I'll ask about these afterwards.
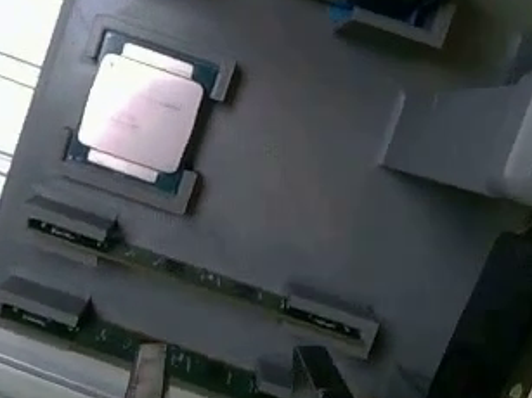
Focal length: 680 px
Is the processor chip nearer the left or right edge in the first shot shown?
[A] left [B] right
A

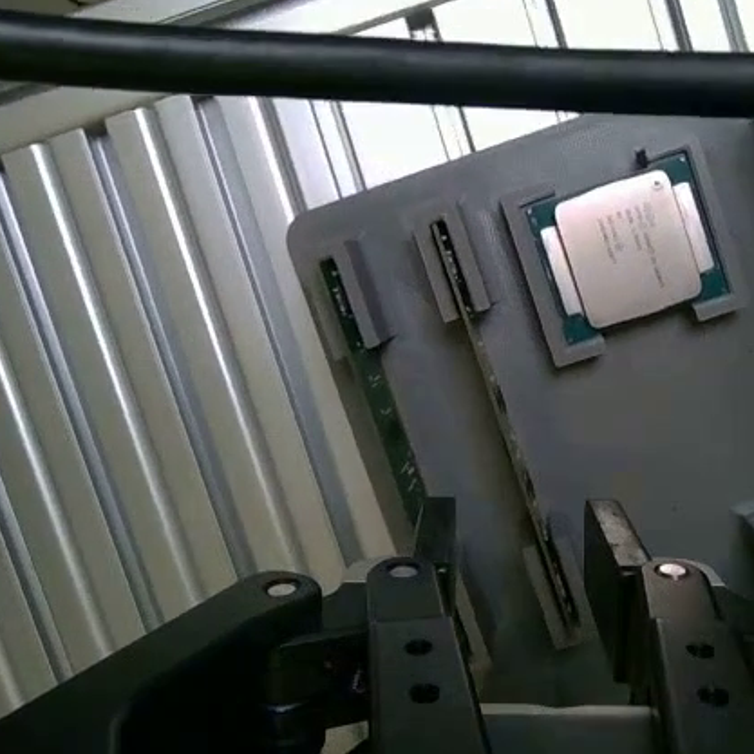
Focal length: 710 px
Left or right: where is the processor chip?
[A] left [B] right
B

